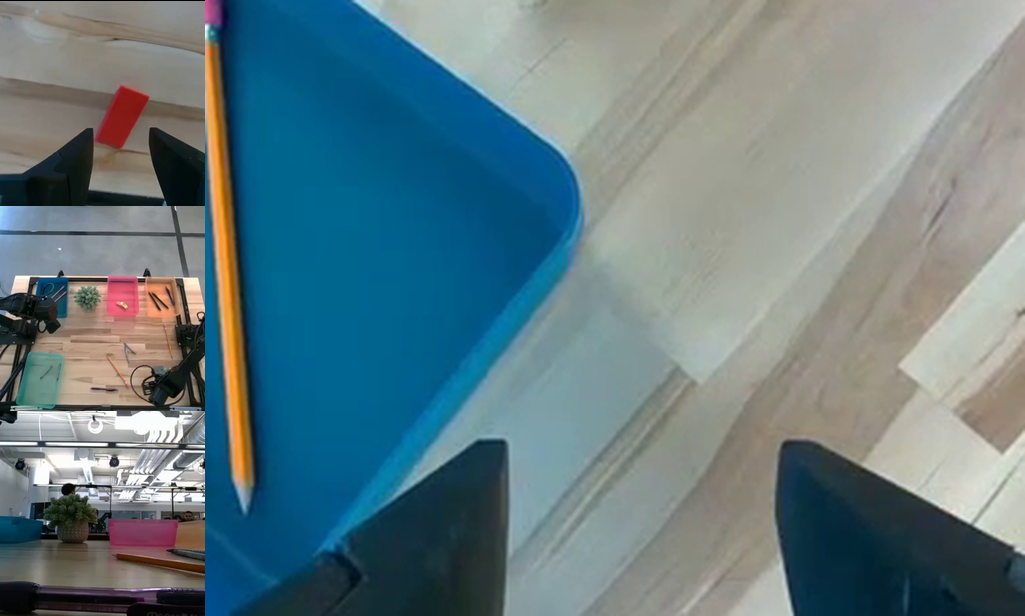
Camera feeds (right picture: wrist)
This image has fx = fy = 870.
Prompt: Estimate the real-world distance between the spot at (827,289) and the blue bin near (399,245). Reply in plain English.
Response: The spot at (827,289) and the blue bin near (399,245) are 15.1 cm apart.

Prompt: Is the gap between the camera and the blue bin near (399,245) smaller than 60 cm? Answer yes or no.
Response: Yes.

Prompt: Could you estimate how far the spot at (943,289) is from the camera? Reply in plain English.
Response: Relative to the camera, the spot at (943,289) sits at a depth of 29.7 cm.

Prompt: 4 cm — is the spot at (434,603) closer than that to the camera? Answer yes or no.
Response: No.

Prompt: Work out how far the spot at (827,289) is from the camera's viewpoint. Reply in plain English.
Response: The z-distance from the camera to the spot at (827,289) is 30.0 cm.

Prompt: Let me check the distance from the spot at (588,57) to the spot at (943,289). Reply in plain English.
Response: The direct distance between the spot at (588,57) and the spot at (943,289) works out to 14.6 cm.

